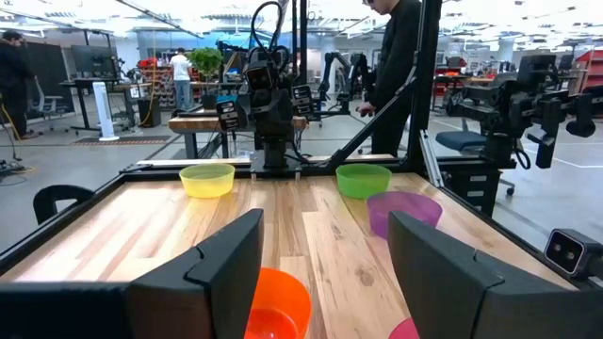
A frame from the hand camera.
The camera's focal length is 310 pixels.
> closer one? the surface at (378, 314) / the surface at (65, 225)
The surface at (378, 314).
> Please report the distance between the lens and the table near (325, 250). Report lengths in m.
0.451 m.
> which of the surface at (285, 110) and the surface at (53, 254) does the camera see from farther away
The surface at (285, 110).
